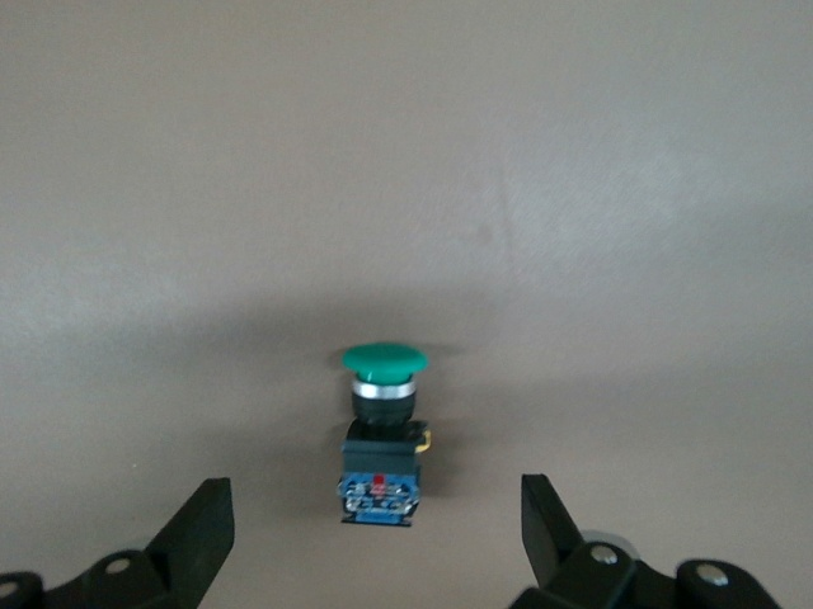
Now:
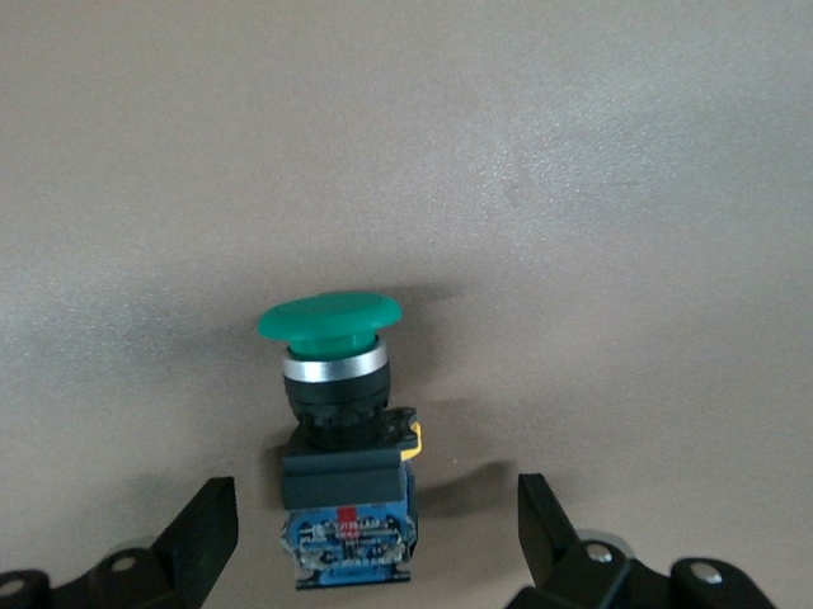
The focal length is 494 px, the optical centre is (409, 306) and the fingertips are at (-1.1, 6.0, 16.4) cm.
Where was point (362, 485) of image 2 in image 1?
[390, 463]
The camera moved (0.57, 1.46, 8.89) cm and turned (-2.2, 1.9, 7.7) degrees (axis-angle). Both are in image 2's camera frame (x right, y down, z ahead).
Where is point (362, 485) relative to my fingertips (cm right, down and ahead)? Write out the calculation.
Same point in image 1: (390, 463)
Lens distortion: small
Corrected for the turn = (390, 463) rotated by (2.2, -1.9, -7.7) degrees = (394, 445)
Parallax in y = 445 − 485 = -40 px
Pixels from centre = 445 − 306 = 139 px
Depth = (focal length × move down − pixels from centre × move ahead) / parallax = (494 × 1.46 − 139 × 8.89) / (-40) = (721.24 − 1235.71) / (-40) = -514.47 / (-40) = 12.9 cm
Right of the camera = (x − centre x) × depth / focal length = (362 − 409) × 12.9 / 494 = -1.2 cm
Down from the camera = (y − centre y) × depth / focal length = (485 − 306) × 12.9 / 494 = 4.7 cm
Offset = (right, down, depth) − fingertips = (-1.2, 4.7, 12.9) − (-1.1, 6.0, 16.4) = (-0.1, -1.3, -3.5) cm
Between the fingers? maybe
